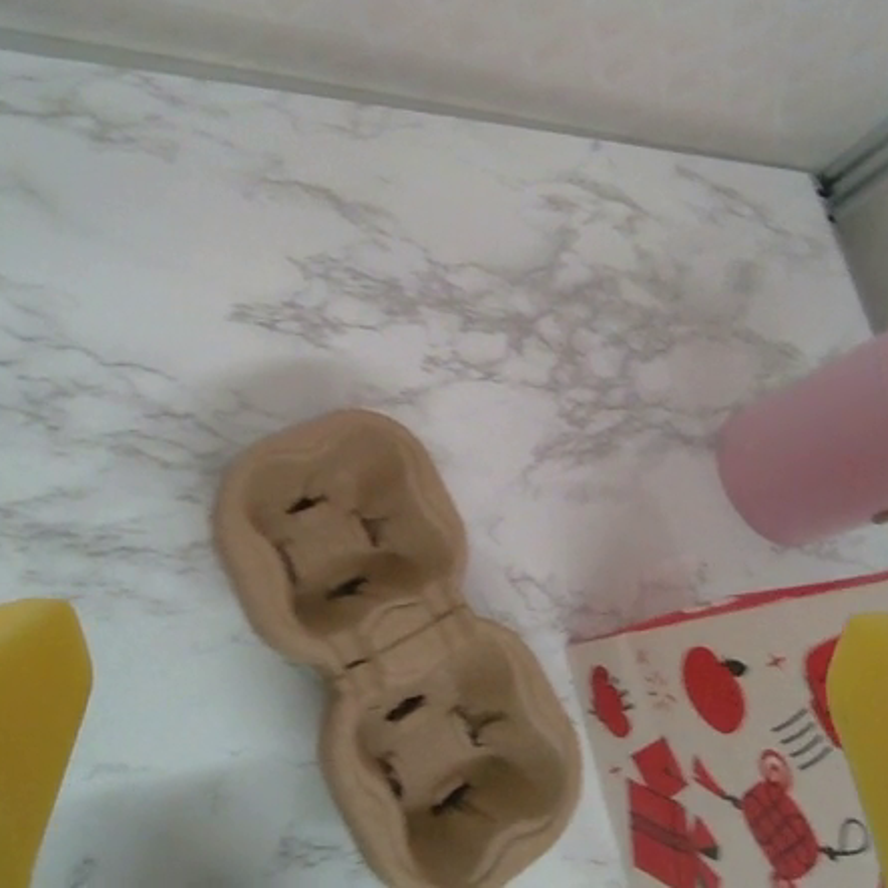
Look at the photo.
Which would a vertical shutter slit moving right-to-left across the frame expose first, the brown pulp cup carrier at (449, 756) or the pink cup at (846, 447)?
The pink cup
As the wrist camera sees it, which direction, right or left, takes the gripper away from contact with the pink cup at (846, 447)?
Left
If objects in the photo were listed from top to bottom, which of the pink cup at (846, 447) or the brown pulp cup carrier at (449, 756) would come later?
The brown pulp cup carrier
